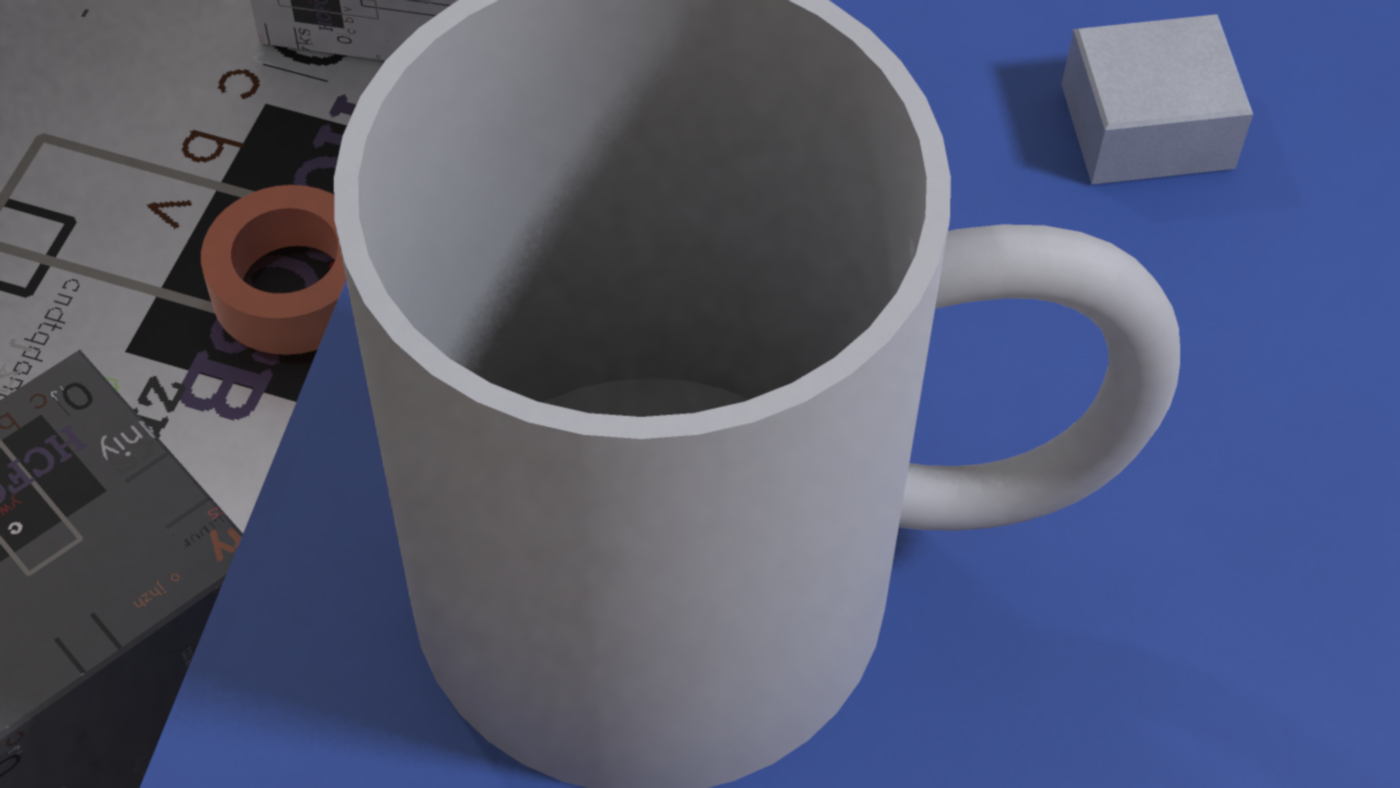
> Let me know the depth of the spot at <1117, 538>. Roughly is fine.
Somewhere near 38 cm.
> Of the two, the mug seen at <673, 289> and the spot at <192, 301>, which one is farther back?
My answer is the spot at <192, 301>.
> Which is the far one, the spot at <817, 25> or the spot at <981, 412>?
I think the spot at <981, 412>.
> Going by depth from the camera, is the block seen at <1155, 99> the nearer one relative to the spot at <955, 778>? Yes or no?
No.
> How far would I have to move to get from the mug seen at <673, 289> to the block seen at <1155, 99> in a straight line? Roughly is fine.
approx 10 cm
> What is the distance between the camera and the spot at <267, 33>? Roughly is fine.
It's roughly 76 cm from the lens.
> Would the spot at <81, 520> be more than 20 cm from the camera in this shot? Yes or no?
Yes.
